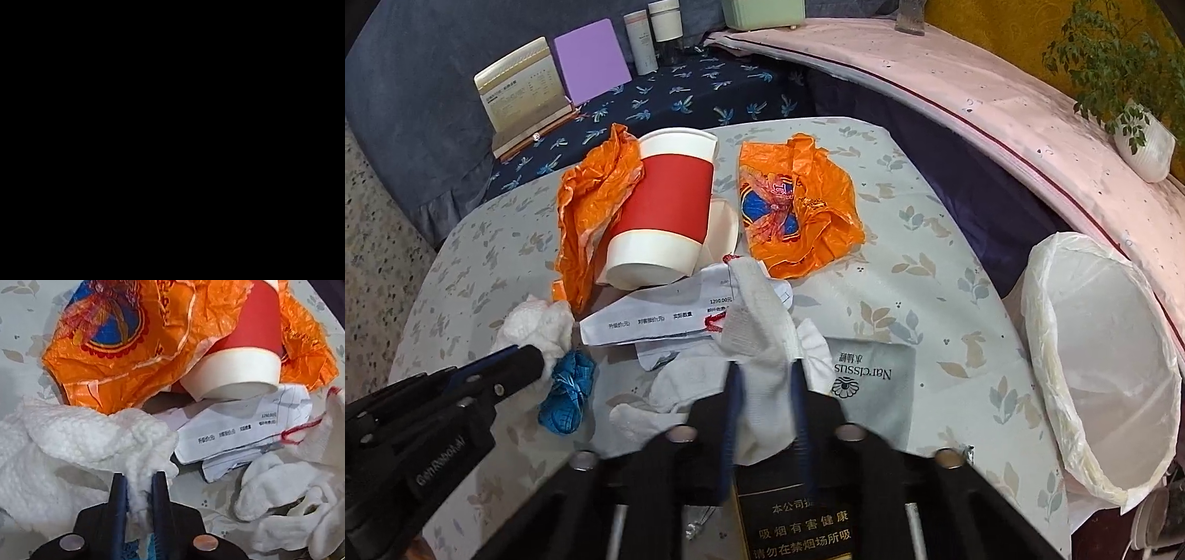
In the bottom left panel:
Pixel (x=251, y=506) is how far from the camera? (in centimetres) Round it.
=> 17 centimetres
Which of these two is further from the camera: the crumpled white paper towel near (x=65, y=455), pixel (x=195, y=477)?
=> pixel (x=195, y=477)
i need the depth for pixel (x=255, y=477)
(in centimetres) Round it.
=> 18 centimetres
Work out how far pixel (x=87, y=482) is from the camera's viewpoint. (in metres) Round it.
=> 0.14 metres
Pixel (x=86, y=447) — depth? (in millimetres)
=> 142 millimetres
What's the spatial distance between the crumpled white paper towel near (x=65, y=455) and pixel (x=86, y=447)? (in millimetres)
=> 11 millimetres
